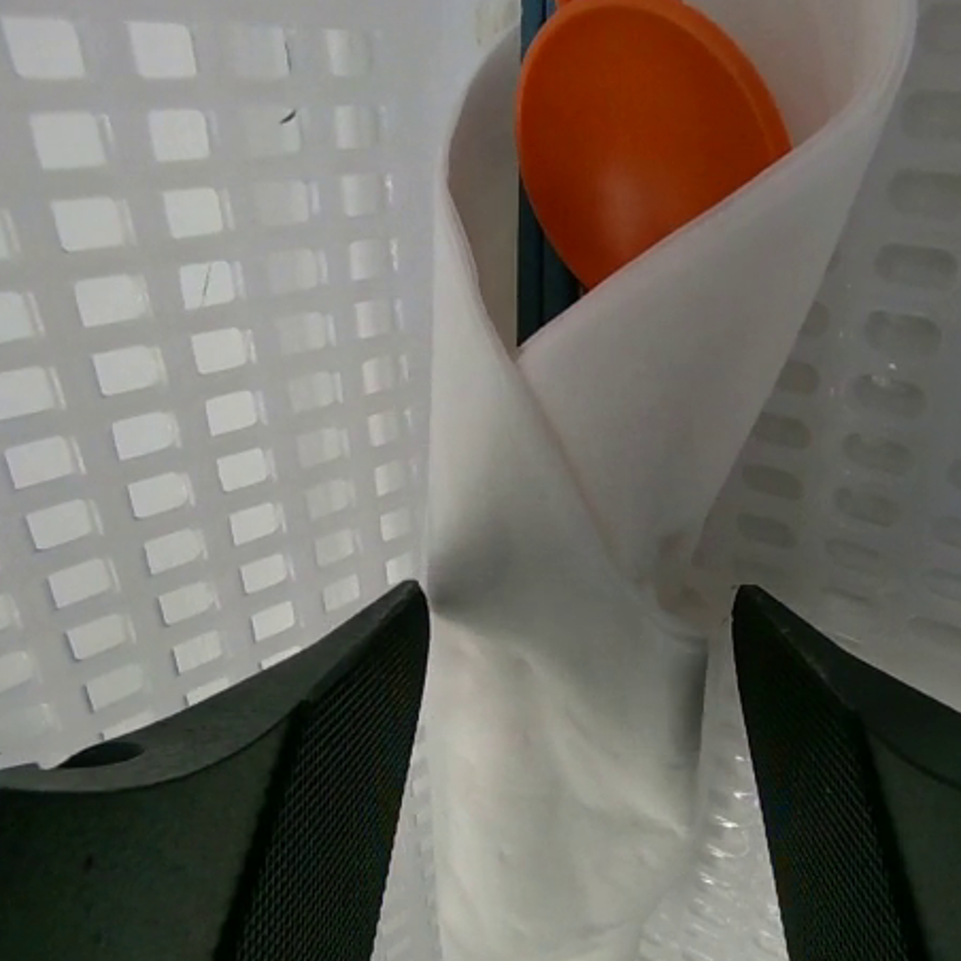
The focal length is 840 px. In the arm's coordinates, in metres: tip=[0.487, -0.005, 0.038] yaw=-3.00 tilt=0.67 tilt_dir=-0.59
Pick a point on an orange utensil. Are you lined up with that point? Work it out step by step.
Orange utensil: at (647, 117)
Spot straight below the gripper: (576, 599)
Offset right in the picture ≈ 0.017 m
Offset up in the picture ≈ 0.078 m
Picture right, in the arm's axes = (cos(yaw), sin(yaw)) = (cos(-3.00), sin(-3.00)) = (-0.990, -0.141)
Picture up, in the arm's axes = (-sin(yaw), cos(yaw)) = (0.141, -0.990)
Move = offset right × picture right + offset up × picture up = 0.017 × (-0.990, -0.141) + 0.078 × (0.141, -0.990) = (-0.006, -0.080) m
New position = tip + move = (0.487, -0.005) + (-0.006, -0.080) = (0.481, -0.085) m
Distance to move = √((-0.006)² + (-0.080)²) = 0.080 m
Lined up (within 0.02 m)? 0.080 ≥ 0.02, so no
